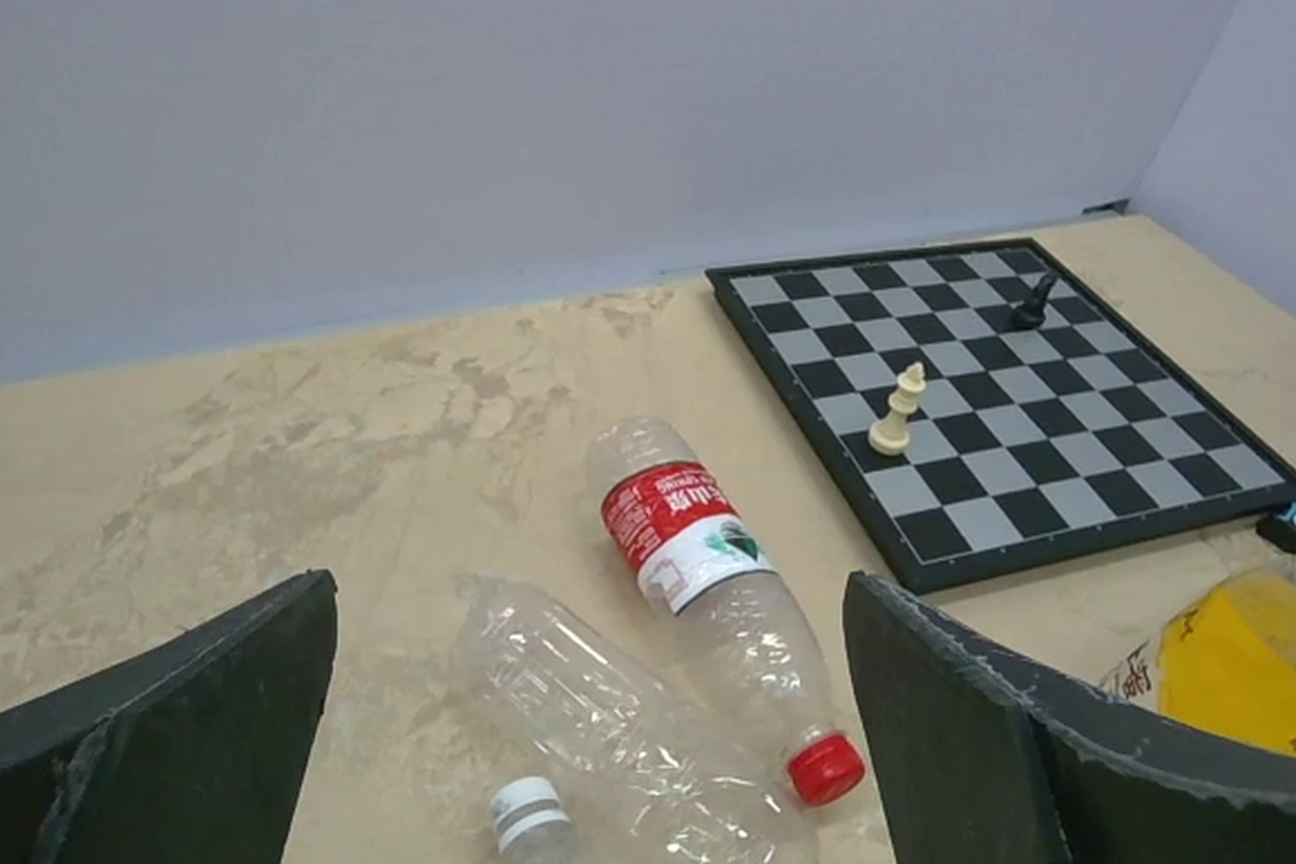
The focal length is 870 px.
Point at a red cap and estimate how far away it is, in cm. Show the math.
Location: (827, 769)
Edges: (813, 744), (840, 798)
Size in pixels = √((840 − 813)² + (798 − 744)²) = 60 px
Actual size ≈ 2.6 cm
Distance from the camera = focal length × actual size / size in pixels = 870 × 2.6 / 60 = 37.7 cm
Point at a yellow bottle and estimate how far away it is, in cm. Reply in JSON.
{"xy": [1239, 668], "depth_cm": 28.8}
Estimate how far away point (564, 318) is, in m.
0.654
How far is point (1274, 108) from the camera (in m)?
0.770
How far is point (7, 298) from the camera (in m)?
0.549
